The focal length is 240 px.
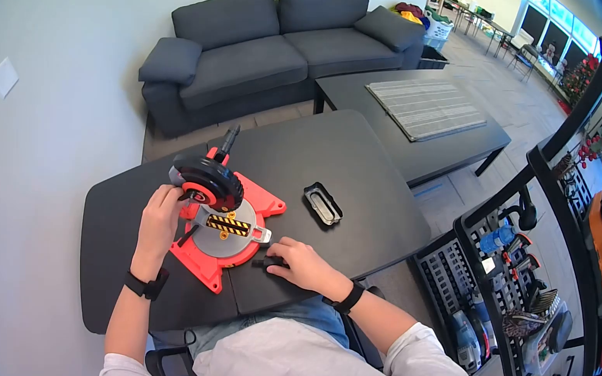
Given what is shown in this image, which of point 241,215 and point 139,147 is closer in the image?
point 241,215

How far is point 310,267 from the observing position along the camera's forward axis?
0.401 m

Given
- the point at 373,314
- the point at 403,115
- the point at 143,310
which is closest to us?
the point at 143,310

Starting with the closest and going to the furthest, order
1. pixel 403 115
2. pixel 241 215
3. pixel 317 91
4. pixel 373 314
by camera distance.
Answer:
pixel 373 314
pixel 241 215
pixel 403 115
pixel 317 91

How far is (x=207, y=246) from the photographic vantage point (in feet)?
1.491

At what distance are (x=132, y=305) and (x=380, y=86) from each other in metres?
1.353

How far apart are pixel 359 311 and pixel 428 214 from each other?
3.516 ft

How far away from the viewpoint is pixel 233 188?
1.176 ft

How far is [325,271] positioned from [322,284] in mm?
25

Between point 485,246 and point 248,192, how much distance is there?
807 mm

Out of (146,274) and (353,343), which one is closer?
(146,274)

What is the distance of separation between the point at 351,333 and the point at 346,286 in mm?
281

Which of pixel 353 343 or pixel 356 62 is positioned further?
pixel 356 62

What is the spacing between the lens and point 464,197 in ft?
4.254

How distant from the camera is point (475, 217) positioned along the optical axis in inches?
27.68

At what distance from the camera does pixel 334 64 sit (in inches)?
56.49

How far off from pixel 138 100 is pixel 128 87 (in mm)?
120

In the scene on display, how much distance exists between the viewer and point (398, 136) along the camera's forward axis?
3.257 feet

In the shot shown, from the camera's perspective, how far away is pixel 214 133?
1398 mm

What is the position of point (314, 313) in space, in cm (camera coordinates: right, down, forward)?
(3.2, 27.9, 48.0)

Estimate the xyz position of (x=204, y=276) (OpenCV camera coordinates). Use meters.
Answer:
(-0.194, 0.179, 0.431)

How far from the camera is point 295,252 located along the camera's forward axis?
1.348 feet

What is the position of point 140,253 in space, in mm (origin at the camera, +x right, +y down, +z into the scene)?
(-263, 107, 315)
